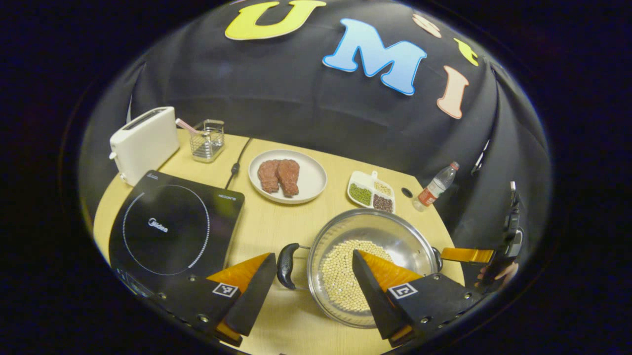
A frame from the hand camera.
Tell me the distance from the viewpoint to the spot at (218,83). About 16.0 inches
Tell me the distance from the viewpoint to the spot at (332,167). About 23.0 inches
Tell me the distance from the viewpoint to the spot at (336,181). About 20.6 inches
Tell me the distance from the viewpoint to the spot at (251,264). About 4.7 inches
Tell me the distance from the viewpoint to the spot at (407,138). About 25.1 inches
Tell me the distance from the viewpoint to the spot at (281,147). About 23.9 inches
